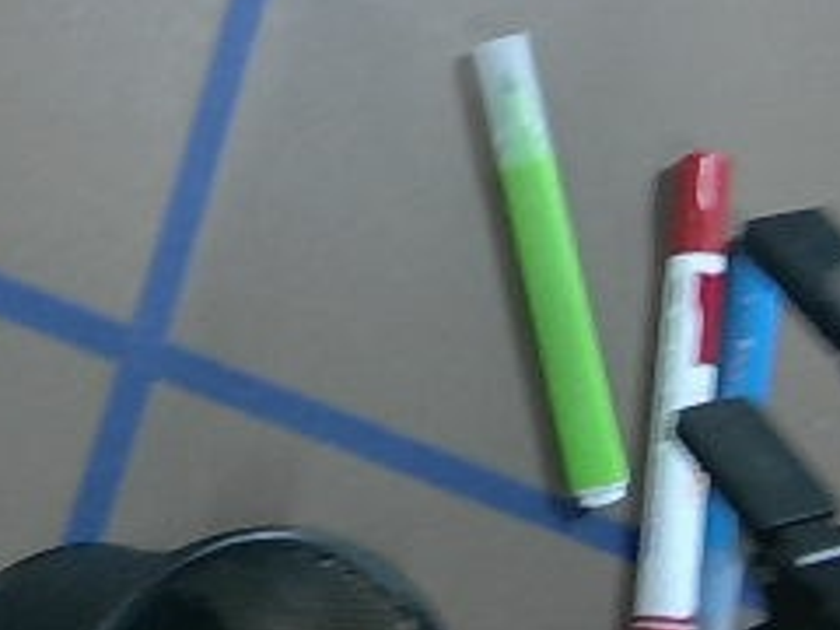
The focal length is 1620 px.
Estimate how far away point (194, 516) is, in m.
0.402
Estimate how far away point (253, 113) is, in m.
0.427
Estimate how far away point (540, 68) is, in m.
0.475
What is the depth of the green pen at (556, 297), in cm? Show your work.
Real span ≈ 13.4 cm
Endpoints: (498, 41), (604, 505)
Span in pixels = √((604 − 498)² + (505 − 41)²) = 476 px
Depth = focal length × real span / span in pixels = 1620 × 13.4 / 476 = 45.6 cm
